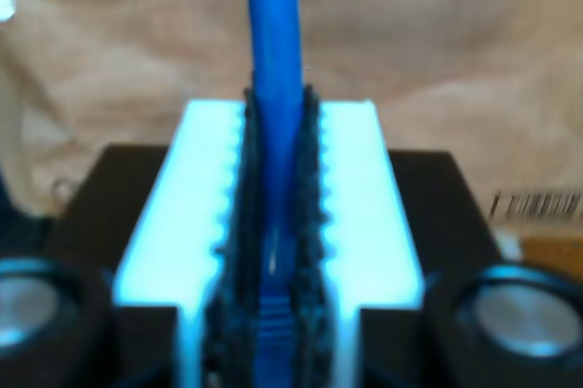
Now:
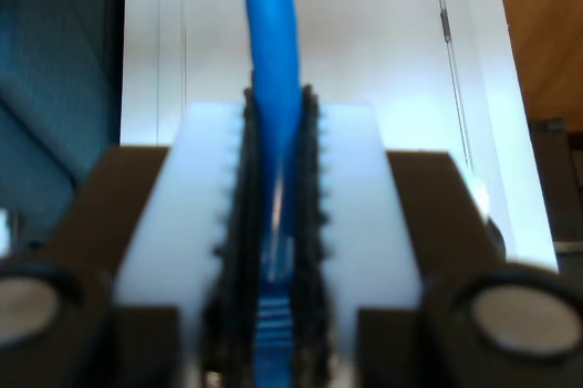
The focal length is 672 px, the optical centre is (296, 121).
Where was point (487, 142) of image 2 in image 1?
out of view
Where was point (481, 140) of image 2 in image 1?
out of view
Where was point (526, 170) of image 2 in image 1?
out of view
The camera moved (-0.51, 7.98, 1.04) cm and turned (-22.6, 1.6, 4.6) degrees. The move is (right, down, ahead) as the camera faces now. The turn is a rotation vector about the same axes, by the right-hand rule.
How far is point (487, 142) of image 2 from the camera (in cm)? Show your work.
Same point in image 1: out of view, so can't triangulate
Depth ≈ 153.6 cm
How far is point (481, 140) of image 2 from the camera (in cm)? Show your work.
Same point in image 1: out of view, so can't triangulate
Depth ≈ 153.6 cm
